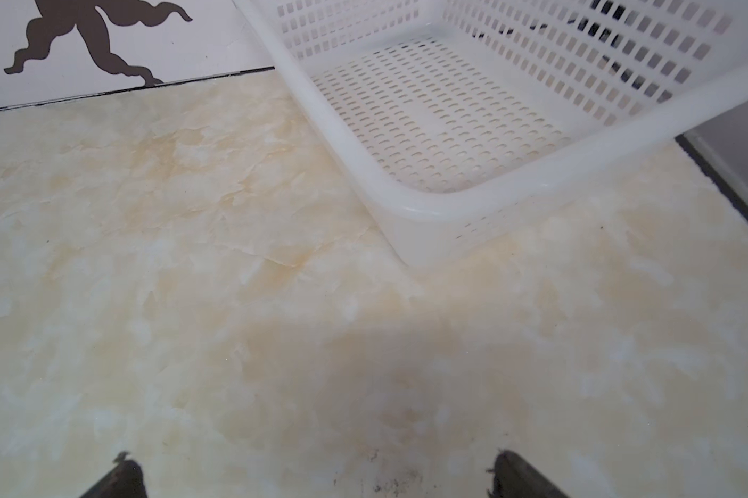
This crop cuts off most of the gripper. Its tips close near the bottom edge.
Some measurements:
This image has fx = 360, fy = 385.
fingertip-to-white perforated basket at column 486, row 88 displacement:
right: 162 mm, then up: 86 mm, then forward: 337 mm
